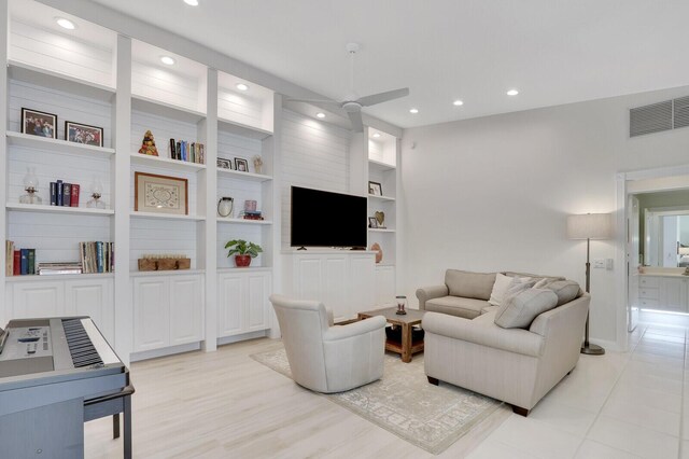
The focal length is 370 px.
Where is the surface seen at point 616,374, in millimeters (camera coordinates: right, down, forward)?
(2684, 1430, 3670)

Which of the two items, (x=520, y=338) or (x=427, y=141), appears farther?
(x=427, y=141)

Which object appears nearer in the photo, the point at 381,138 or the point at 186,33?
the point at 186,33

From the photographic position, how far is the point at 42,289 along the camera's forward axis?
10.3 feet

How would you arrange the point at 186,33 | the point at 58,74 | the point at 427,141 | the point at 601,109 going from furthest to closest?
the point at 427,141 → the point at 601,109 → the point at 186,33 → the point at 58,74

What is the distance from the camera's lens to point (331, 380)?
9.74ft

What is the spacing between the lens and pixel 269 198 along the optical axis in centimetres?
486

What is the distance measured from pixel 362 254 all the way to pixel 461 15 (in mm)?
3358

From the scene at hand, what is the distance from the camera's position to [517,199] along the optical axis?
5504 mm

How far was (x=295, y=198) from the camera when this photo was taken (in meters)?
4.86

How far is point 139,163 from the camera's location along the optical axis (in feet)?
12.8

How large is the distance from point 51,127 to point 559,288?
4734mm

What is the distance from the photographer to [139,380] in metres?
3.30

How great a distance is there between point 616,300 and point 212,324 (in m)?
4.96

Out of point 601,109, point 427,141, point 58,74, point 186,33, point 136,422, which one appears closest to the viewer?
point 136,422

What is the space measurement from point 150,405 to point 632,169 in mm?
5729

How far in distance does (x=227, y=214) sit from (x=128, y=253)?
1.20m

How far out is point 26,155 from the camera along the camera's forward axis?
3.34 meters

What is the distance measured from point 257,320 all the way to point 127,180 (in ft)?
7.10

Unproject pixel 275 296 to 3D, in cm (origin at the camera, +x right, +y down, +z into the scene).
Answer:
(-58, 56, 312)

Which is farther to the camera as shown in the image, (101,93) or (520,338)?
(101,93)

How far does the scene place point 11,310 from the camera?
298 centimetres

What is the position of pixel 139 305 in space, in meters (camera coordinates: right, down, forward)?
(-2.03, 0.75, 3.68)
